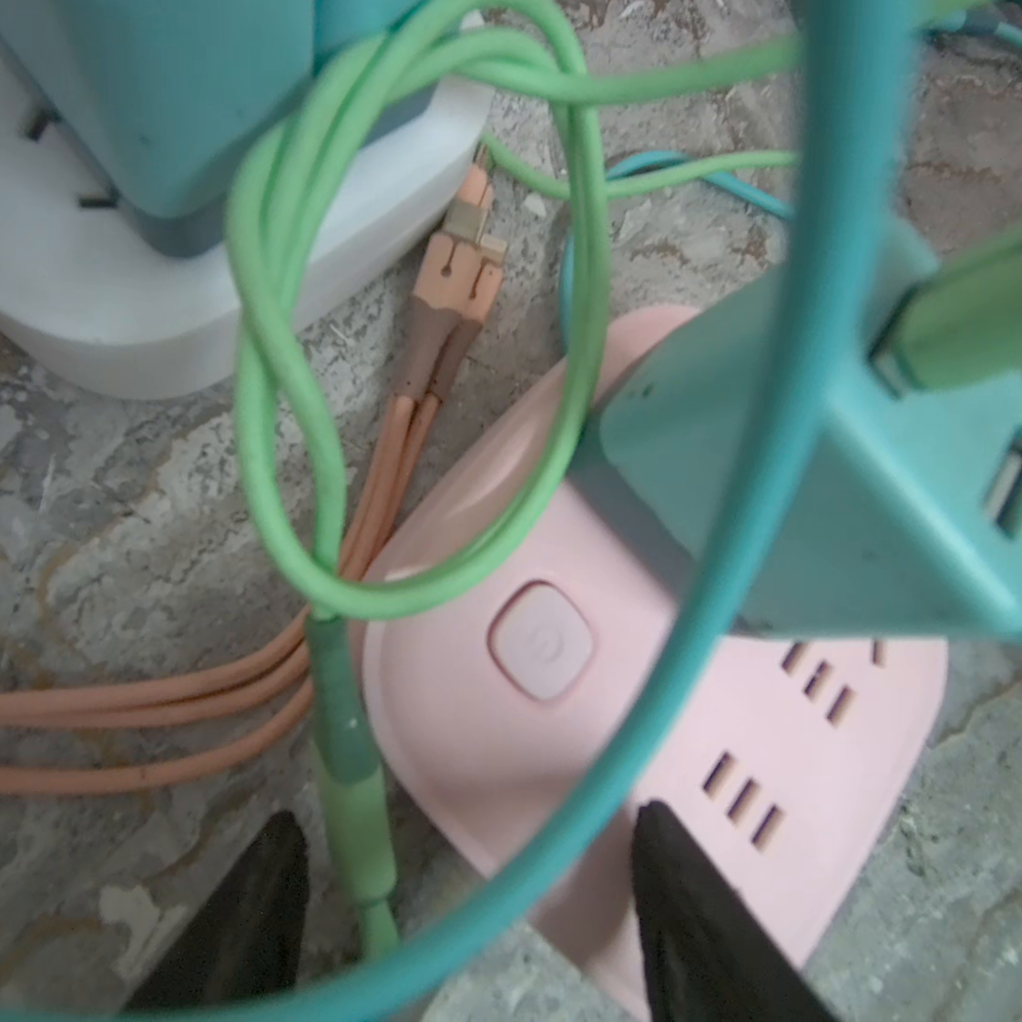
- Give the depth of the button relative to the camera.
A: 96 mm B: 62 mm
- A
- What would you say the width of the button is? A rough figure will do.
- 16 mm
